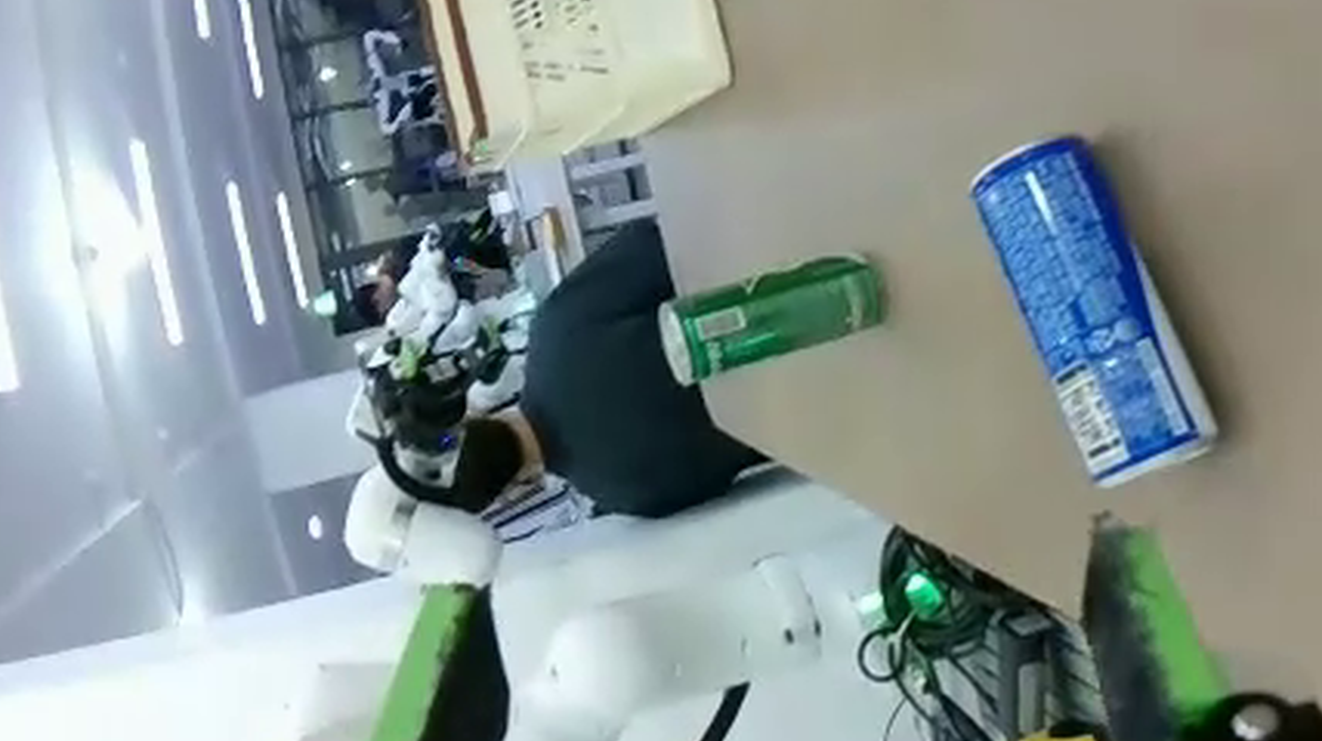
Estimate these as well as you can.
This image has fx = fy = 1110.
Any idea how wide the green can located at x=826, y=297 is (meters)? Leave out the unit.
0.050
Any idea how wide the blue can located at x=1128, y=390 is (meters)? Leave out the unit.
0.051
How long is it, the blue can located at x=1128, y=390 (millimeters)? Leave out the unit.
131
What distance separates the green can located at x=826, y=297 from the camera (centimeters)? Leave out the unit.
68.4
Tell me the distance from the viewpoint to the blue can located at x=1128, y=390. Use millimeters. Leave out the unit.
396
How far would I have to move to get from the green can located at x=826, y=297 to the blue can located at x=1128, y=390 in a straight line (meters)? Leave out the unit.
0.308
